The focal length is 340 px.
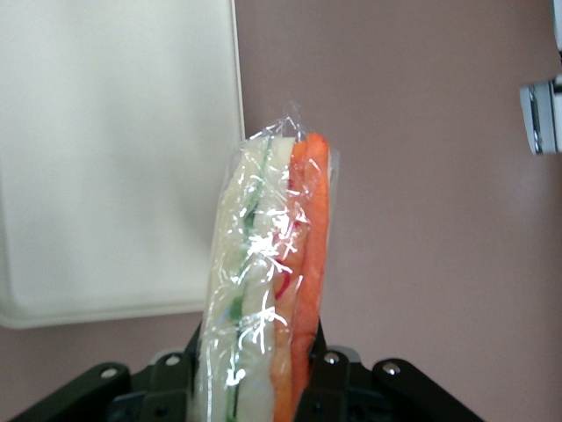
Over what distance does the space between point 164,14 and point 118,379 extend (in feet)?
1.19

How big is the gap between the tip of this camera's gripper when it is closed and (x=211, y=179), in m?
0.23

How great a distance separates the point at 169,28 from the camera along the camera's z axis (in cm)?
34.8

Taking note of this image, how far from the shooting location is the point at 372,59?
366 millimetres

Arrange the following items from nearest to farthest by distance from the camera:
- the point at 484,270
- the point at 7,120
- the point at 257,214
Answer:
1. the point at 257,214
2. the point at 7,120
3. the point at 484,270

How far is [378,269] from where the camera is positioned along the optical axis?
0.37 metres

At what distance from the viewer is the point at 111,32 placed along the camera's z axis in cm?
34.3

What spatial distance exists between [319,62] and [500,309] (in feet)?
1.12

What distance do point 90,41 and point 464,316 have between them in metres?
0.50

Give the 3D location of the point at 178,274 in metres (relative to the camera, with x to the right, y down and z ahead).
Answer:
(-0.110, 0.065, 0.349)

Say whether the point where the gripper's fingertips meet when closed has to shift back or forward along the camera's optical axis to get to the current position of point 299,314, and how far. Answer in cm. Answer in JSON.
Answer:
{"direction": "back", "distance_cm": 3.4}

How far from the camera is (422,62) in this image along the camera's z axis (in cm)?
37.0

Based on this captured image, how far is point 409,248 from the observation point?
37.2 cm

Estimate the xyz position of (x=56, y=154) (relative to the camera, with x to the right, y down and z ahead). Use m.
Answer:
(-0.232, -0.058, 0.340)

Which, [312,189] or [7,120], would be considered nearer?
[312,189]

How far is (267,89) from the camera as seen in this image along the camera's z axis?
35.7 cm

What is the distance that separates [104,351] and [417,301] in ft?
1.11

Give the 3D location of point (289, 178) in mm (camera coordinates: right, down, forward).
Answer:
(2, -14, 142)

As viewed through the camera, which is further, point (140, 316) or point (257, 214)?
point (140, 316)

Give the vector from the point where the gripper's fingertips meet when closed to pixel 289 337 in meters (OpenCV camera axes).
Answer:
(0.011, -0.010, -0.039)

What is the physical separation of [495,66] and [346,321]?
33.0 centimetres

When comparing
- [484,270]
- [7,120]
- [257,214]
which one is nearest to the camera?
[257,214]

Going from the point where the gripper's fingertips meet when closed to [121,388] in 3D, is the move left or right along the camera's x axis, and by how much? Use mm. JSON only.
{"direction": "left", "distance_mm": 40}

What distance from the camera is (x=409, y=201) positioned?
14.62 inches

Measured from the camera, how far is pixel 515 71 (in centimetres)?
37.9

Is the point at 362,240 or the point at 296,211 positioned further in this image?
the point at 362,240

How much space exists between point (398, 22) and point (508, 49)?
0.430 ft
